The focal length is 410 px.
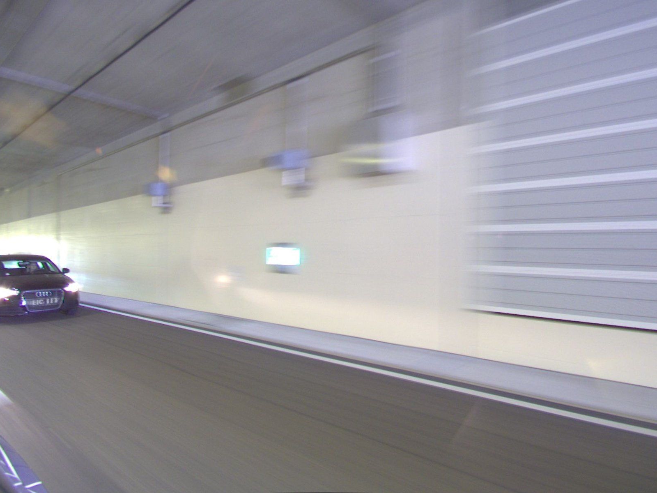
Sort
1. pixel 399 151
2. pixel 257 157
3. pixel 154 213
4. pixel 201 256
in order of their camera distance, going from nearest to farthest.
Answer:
pixel 399 151
pixel 257 157
pixel 201 256
pixel 154 213

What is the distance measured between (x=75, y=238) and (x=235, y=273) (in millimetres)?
9991

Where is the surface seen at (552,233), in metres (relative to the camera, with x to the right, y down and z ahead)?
(2.59, -0.15, 4.78)

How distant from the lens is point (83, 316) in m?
8.91

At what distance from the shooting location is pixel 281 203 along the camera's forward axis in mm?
7808

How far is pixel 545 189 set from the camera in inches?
190

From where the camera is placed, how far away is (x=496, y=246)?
5.19 metres

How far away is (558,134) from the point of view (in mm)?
4731

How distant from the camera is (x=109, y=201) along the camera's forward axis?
13230 millimetres

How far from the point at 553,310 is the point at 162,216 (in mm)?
9371

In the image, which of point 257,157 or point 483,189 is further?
point 257,157

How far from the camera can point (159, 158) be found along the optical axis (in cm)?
1095

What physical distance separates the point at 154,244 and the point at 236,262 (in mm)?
3787

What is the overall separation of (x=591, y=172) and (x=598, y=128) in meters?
0.46

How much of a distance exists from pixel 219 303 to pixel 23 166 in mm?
13722

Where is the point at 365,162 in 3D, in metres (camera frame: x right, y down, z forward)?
(0.55, -1.24, 6.21)

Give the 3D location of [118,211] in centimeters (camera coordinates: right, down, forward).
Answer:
(-651, -105, 1266)

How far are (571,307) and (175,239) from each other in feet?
28.9

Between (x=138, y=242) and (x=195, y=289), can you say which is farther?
(x=138, y=242)

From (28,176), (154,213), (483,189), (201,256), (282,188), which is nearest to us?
(483,189)

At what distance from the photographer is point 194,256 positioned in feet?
32.1

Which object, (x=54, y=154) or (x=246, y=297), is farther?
(x=54, y=154)

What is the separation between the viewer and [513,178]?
5.03 metres
